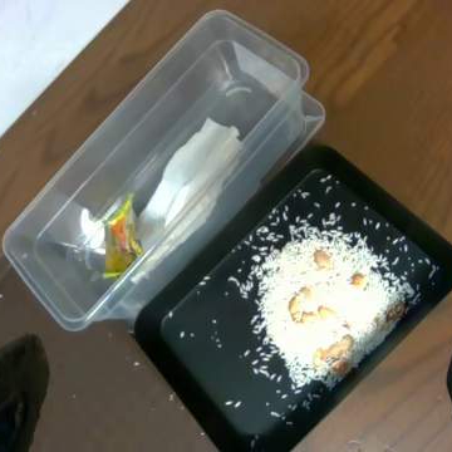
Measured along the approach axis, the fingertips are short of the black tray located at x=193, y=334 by 0.265 m.
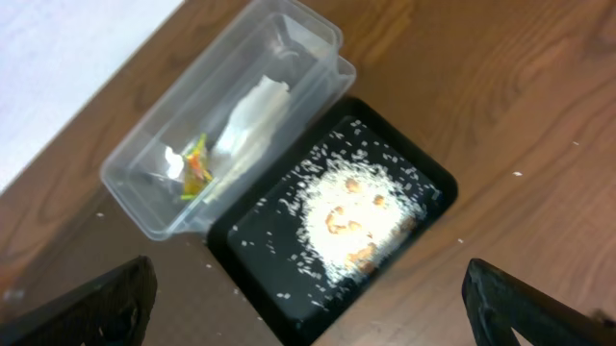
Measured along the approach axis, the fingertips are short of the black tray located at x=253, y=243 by 0.269 m.
